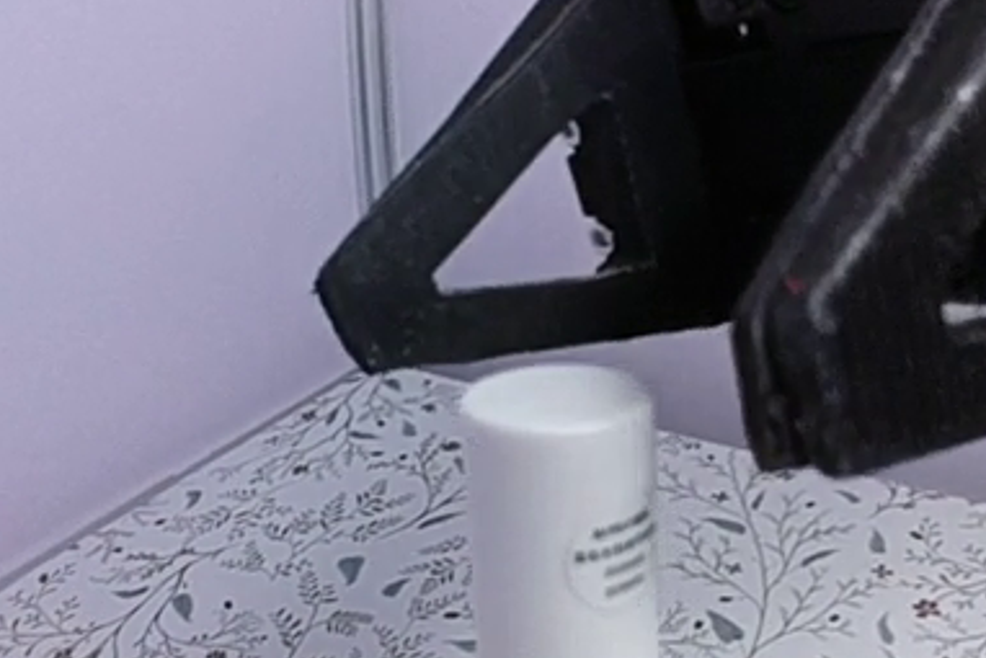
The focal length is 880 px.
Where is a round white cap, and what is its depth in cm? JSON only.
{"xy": [561, 434], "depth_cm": 6.1}
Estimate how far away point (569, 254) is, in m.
0.797
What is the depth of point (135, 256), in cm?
63.5
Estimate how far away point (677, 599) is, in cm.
54.0
